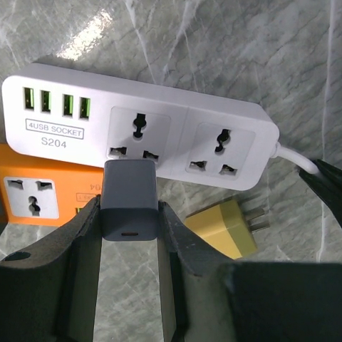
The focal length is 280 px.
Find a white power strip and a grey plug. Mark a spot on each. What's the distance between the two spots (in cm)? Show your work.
White power strip: pixel (138, 121), depth ≈ 16.2 cm
Grey plug: pixel (129, 198), depth ≈ 13.6 cm
Offset across the image ≈ 4.2 cm
Depth offset = 16.2 − 13.6 = 2.6 cm
Straight-line distance = √(offset across the image² + depth offset²) = √(4.2² + 2.6²) = 4.9 cm
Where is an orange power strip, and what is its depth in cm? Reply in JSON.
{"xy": [52, 192], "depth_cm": 18.6}
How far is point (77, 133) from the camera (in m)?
0.163
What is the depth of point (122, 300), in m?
0.297
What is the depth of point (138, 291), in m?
0.288
